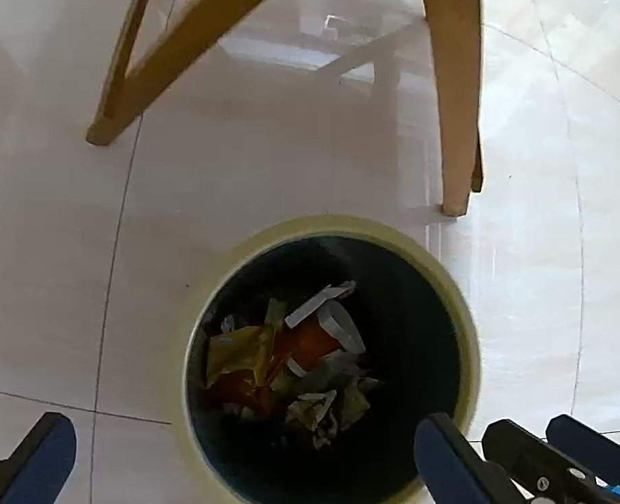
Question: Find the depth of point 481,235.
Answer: 61.3 cm

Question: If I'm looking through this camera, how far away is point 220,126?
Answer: 55.2 cm

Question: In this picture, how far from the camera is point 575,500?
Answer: 8.8 cm

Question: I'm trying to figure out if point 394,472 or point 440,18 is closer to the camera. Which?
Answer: Point 440,18

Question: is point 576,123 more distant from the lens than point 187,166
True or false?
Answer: True

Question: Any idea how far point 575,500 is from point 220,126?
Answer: 55.9 cm

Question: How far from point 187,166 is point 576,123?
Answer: 76.6 cm

